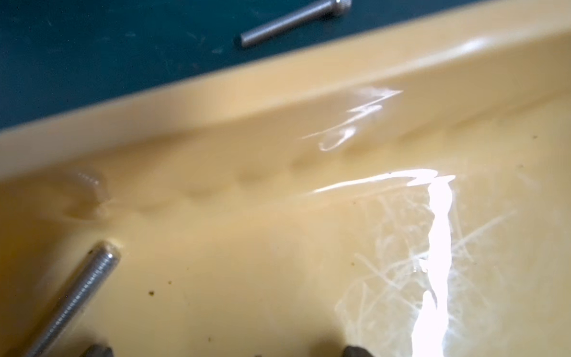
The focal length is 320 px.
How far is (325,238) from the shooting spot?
0.335 ft

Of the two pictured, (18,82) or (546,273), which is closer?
(18,82)

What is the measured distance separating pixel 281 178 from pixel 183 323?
0.051 meters

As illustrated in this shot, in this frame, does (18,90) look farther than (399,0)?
No

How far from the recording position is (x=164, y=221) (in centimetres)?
9.0

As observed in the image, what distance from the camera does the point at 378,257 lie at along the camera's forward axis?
0.104 metres

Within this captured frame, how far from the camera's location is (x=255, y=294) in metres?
0.097

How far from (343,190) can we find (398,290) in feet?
0.107

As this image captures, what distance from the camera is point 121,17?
98mm

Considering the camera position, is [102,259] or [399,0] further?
[399,0]

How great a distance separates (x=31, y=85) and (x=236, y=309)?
9.4cm

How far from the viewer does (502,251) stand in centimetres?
11.1

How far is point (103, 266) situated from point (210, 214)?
1.34 inches

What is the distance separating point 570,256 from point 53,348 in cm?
15.7

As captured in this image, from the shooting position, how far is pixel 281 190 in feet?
0.325

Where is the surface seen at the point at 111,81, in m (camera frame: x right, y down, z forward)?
(-0.056, -0.029, 0.096)

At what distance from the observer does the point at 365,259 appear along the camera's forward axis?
0.104 meters

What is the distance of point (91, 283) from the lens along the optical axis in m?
0.085

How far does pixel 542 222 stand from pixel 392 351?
0.058 meters

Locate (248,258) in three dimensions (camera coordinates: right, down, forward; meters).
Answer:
(-0.012, 0.023, 0.098)

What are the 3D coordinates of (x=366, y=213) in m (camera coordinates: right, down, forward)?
(0.023, 0.010, 0.105)
